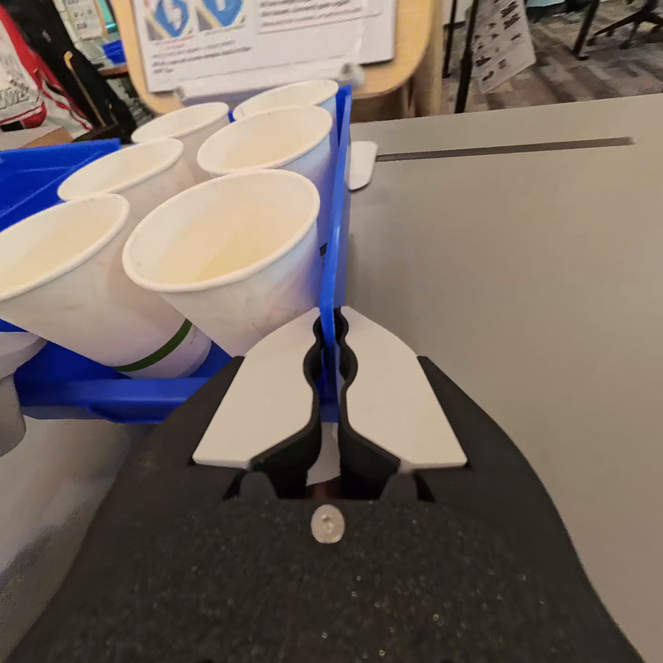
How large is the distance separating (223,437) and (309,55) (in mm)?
379

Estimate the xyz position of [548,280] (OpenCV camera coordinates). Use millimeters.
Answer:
(192, -45, 247)

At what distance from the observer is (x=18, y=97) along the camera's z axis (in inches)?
33.53

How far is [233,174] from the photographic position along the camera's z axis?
0.471 feet

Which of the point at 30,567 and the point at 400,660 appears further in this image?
the point at 30,567

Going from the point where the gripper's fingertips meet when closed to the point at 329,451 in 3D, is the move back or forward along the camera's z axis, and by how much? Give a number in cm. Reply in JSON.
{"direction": "forward", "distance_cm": 4.2}

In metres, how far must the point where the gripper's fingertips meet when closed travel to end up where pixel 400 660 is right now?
0.12

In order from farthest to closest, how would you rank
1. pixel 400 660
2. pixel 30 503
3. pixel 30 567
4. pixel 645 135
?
pixel 645 135 > pixel 30 503 > pixel 30 567 > pixel 400 660

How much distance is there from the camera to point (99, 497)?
18.8 cm

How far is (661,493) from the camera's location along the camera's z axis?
148 mm

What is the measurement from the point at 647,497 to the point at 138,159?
1.260 feet

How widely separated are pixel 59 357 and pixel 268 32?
361 mm

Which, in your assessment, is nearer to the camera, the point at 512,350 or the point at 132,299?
the point at 132,299

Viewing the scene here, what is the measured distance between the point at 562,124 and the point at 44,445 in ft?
2.41

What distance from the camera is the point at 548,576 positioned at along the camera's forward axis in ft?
0.15

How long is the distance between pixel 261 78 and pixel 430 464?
38.9 centimetres

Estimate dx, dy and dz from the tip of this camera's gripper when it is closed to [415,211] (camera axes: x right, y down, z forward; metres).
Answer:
(0.104, -0.138, 0.199)

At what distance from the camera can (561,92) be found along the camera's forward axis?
7.702 ft

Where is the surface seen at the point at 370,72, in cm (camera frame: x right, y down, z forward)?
(4.0, -26.6, 28.6)

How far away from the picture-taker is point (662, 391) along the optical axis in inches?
7.05

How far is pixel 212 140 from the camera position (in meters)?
0.19

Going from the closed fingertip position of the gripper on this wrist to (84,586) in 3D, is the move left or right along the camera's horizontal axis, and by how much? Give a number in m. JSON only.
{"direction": "left", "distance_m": 0.039}

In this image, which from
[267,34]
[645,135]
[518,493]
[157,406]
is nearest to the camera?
[518,493]

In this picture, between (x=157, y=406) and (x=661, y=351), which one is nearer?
(x=157, y=406)

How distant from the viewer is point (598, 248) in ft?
0.86

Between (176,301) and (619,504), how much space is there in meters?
0.24

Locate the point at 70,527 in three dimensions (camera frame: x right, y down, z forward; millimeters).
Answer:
(-168, 126, 179)
